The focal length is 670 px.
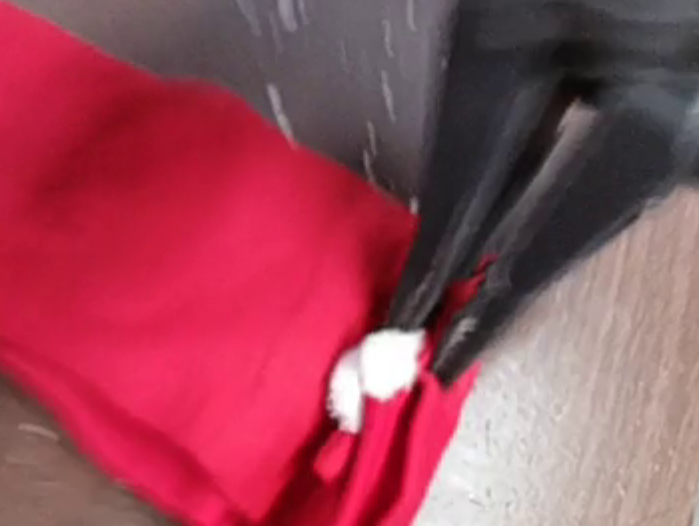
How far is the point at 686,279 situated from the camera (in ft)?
0.681

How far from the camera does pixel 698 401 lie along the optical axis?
0.187 meters

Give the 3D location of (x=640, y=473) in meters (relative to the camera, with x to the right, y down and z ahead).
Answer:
(0.081, 0.057, 0.169)

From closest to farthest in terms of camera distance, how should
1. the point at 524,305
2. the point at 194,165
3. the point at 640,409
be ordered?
the point at 524,305, the point at 194,165, the point at 640,409

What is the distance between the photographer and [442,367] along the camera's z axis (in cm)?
13.6

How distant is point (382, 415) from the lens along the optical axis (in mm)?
130

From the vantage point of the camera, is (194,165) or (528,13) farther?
(194,165)

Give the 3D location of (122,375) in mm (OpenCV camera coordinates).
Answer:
(-44, 21, 124)

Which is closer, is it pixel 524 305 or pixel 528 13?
pixel 528 13

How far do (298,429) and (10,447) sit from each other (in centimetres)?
6.0

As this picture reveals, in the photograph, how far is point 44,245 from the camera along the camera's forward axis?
0.133 metres

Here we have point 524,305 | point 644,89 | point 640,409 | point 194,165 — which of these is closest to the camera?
point 644,89

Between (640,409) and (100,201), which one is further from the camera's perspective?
(640,409)

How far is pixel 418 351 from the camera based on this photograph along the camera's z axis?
0.137 m

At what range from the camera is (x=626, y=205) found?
108mm

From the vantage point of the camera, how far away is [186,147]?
151mm

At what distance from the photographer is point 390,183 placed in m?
0.183

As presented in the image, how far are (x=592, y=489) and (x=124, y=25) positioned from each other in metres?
0.181

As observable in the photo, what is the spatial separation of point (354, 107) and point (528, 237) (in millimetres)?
87

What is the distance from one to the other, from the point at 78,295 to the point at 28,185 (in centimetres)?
3.1

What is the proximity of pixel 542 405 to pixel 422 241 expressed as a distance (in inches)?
2.58

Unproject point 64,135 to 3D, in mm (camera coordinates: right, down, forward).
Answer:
(-67, -31, 148)

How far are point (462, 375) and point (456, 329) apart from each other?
0.039 ft
